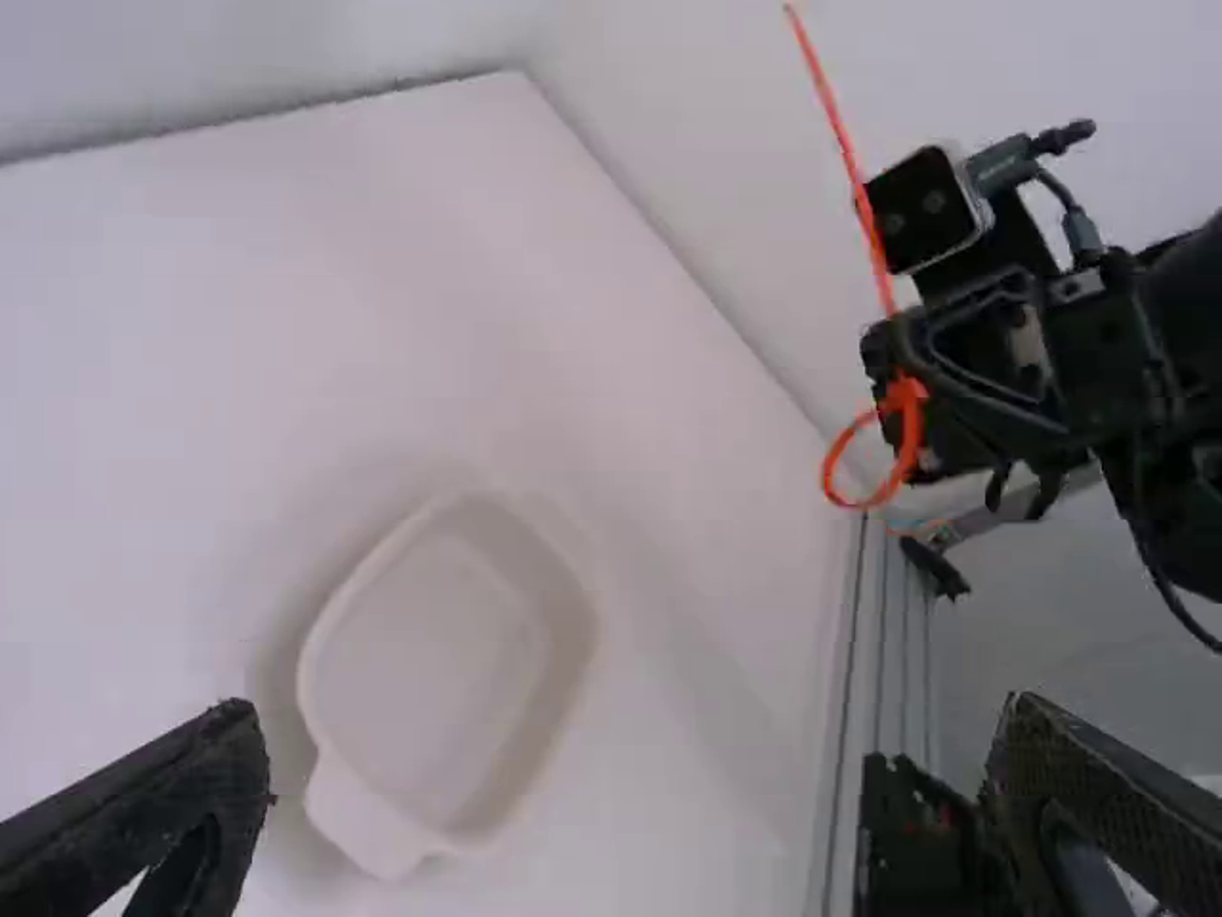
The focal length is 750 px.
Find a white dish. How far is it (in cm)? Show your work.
Pixel: (443, 663)
Edge pixels: (328, 602), (544, 767)
Span in the image = sqrt((544 - 328)**2 + (767 - 602)**2) = 272 px
Real span ~ 14.4 cm
Depth = focal length * real span / span in the image = 750 * 14.4 / 272 = 39.7 cm
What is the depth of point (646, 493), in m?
0.65
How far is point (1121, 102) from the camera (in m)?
0.72
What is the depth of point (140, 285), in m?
0.40
